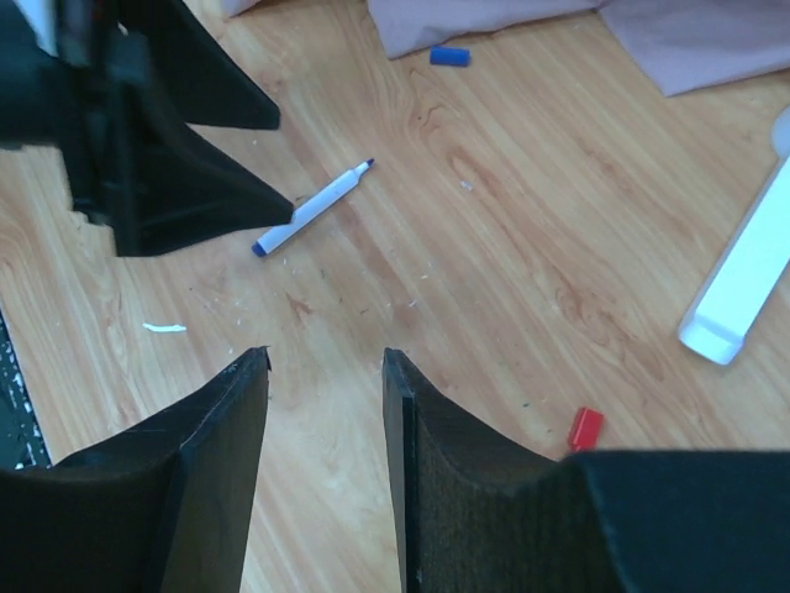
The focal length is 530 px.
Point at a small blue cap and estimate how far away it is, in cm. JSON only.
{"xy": [447, 56], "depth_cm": 41.4}
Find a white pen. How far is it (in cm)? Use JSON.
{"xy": [345, 184], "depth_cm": 39.1}
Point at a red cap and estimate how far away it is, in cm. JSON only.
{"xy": [588, 420], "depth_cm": 31.6}
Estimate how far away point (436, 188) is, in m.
0.388
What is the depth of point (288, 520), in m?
0.332
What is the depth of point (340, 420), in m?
0.347
